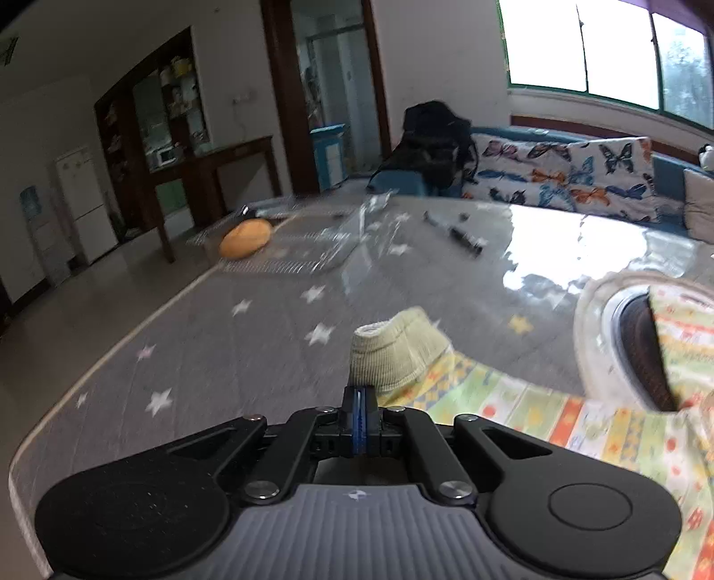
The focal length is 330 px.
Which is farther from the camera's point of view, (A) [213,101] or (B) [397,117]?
(A) [213,101]

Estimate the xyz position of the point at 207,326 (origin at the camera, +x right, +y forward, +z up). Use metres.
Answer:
(-0.157, 0.317, -0.013)

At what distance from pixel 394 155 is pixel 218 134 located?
196.8cm

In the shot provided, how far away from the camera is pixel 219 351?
280 millimetres

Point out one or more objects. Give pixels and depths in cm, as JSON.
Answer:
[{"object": "striped sleeve", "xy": [557, 411], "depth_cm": 17.9}, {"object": "orange fruit", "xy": [246, 239], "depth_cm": 44.6}]

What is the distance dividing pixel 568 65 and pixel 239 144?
2.693 m

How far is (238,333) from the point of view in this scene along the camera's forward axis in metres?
0.300

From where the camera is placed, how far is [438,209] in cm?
51.6

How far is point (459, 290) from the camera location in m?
0.312

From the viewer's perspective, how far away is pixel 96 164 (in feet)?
9.919

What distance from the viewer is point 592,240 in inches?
14.87

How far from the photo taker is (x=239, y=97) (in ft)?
7.211

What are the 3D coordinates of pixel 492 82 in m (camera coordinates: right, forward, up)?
(0.806, 1.536, 1.410)

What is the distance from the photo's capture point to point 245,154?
2.182m

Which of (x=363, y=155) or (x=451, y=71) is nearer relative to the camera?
(x=451, y=71)

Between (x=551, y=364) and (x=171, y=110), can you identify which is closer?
(x=551, y=364)

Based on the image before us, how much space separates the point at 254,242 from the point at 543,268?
379 mm

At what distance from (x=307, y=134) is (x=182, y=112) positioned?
149.0 centimetres
